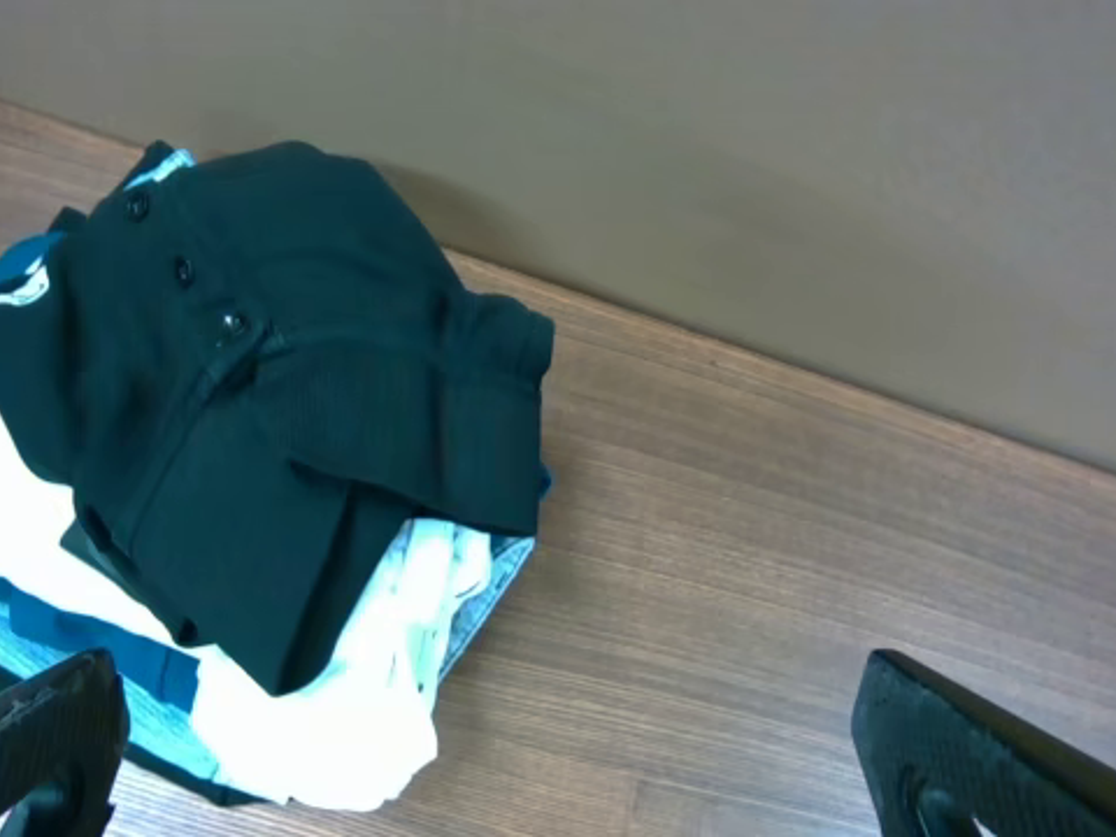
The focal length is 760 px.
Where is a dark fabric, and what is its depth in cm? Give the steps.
Location: (266, 384)
Edges: (96, 545), (445, 263)
Size in pixels = sqrt((445 - 96)^2 + (545 - 263)^2) = 449 px
True size ≈ 17.0 cm
Distance from the camera = focal length * true size / size in pixels = 760 * 17.0 / 449 = 28.8 cm
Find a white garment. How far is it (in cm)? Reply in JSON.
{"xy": [326, 745], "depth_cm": 27.5}
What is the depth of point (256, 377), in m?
0.266
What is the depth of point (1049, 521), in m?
0.509
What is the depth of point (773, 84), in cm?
33.3
